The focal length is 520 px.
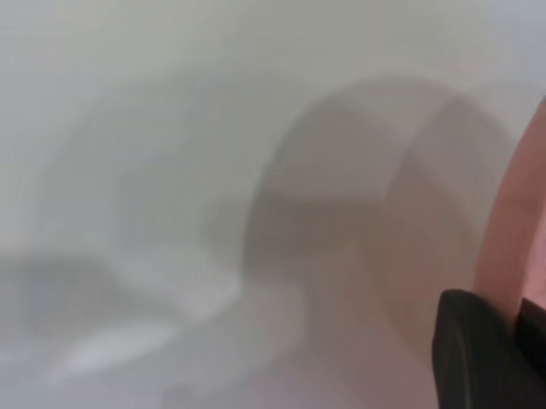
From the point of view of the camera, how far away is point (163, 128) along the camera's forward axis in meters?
0.177

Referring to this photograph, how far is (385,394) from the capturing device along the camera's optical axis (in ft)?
0.664

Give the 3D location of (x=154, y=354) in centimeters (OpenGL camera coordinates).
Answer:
(-3.8, -4.5, -16.3)

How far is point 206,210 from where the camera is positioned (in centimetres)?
18.0

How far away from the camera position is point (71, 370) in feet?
0.496

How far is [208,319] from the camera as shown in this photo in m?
0.174

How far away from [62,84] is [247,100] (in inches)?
2.53

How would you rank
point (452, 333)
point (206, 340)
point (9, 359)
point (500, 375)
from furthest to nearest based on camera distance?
point (206, 340)
point (9, 359)
point (452, 333)
point (500, 375)

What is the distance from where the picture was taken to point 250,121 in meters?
0.195

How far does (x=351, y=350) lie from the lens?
0.653 ft

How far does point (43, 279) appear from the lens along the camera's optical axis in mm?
151

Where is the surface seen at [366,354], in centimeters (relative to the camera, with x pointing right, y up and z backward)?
(3.4, -5.6, -20.2)

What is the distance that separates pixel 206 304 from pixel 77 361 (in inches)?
1.66

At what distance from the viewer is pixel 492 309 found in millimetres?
113

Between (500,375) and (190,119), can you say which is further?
(190,119)

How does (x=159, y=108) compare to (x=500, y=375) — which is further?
(x=159, y=108)

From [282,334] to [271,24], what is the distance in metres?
0.120

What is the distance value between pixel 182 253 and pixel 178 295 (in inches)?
0.54

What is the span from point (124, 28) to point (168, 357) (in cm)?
10.9

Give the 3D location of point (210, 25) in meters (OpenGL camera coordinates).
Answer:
(-0.025, 0.068, -0.193)

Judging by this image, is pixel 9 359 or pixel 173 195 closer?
pixel 9 359

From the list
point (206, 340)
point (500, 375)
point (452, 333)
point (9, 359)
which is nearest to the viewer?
point (500, 375)

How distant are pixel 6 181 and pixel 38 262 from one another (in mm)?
25
